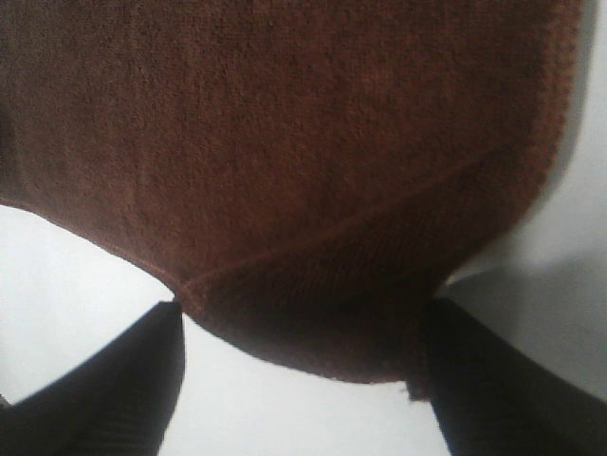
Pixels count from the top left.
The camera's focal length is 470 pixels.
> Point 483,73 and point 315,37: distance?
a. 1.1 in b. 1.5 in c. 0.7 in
b
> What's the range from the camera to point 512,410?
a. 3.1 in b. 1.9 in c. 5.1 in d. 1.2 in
a
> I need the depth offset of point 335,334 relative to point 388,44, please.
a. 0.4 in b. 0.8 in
b
